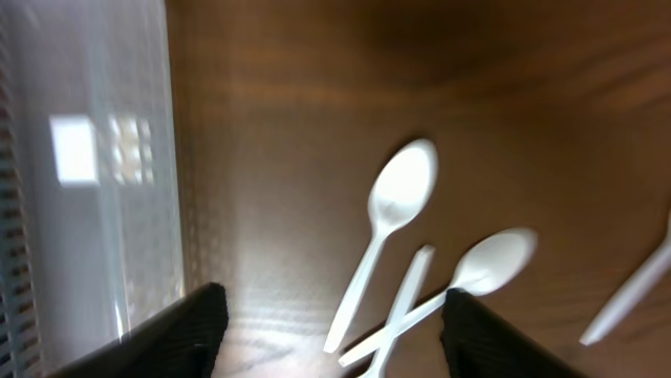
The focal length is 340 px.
### How far forward must the end effector still travel before its fingertips draw even with the white spoon at <402, 189>?
6.1 inches.

### Please say if the white spoon at <402, 189> is on the left or right of the tool.
Right.

